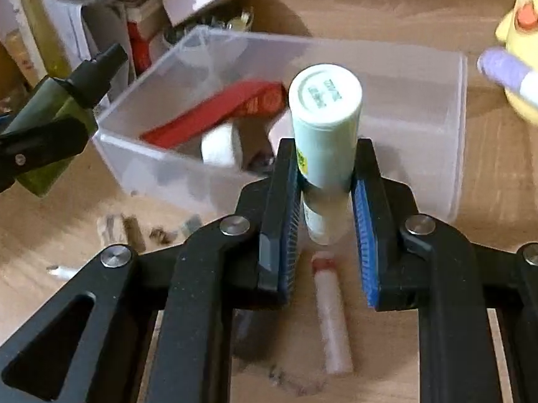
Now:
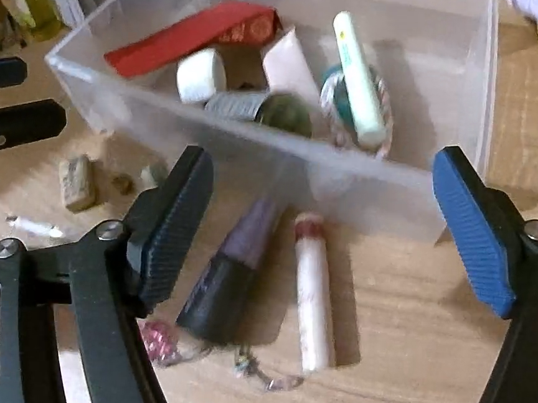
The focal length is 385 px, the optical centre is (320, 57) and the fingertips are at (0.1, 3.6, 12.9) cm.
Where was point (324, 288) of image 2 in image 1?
[339, 310]
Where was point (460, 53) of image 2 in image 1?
[439, 116]
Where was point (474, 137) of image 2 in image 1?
[451, 183]
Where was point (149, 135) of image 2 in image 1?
[179, 196]
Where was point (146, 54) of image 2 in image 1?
[173, 127]
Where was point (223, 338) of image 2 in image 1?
[258, 356]
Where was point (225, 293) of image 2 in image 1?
[259, 320]
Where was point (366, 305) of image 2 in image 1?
[375, 321]
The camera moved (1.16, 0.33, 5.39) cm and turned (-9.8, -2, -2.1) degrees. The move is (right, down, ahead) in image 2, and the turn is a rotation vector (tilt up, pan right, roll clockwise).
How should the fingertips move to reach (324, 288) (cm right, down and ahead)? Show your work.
Same point in image 1: (339, 310)
Lens distortion: too large to triangulate
Estimated depth ≈ 16.0 cm
Right of the camera ≈ 0.2 cm
Down from the camera ≈ 11.1 cm
Offset = (right, down, depth) − fingertips = (0.2, 11.1, 16.0) − (0.1, 3.6, 12.9) = (0.1, 7.5, 3.1) cm
Between the fingers? no
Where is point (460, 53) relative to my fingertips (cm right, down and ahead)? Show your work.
Same point in image 1: (439, 116)
Lens distortion: small
Corrected for the turn = (439, 116) rotated by (9.8, 2, 2.1) degrees = (451, 55)
Shift in x = 451 − 460 = -9 px, too small to triangulate
Estimated depth ≈ 28.0 cm
Right of the camera ≈ 10.6 cm
Down from the camera ≈ -0.3 cm
Offset = (right, down, depth) − fingertips = (10.6, -0.3, 28.0) − (0.1, 3.6, 12.9) = (10.5, -3.9, 15.1) cm
Between the fingers? no
